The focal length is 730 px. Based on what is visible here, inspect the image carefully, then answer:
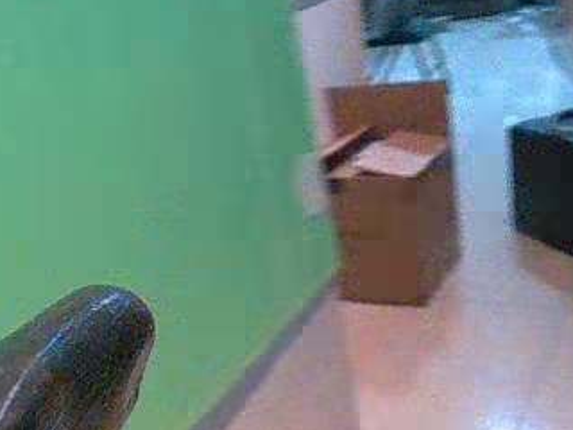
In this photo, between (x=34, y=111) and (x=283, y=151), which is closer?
(x=34, y=111)

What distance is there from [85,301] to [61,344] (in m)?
0.012

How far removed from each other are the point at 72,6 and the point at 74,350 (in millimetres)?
266

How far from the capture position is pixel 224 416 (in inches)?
16.84

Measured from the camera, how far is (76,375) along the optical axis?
0.081 meters

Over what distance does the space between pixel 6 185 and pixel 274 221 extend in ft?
0.664

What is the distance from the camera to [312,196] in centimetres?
50.4

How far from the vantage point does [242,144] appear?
1.413 feet

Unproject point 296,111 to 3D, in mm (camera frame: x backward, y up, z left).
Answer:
(-481, 66, -7)

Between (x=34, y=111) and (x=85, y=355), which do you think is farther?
(x=34, y=111)

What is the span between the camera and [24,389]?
0.073m

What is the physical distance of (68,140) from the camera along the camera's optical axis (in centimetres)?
31.8

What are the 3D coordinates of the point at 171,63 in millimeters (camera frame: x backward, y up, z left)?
(-377, 76, 58)

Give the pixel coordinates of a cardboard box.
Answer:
[396, 205]

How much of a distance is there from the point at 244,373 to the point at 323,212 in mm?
134

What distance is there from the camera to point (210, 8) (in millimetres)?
404

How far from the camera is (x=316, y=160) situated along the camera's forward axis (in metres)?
0.508
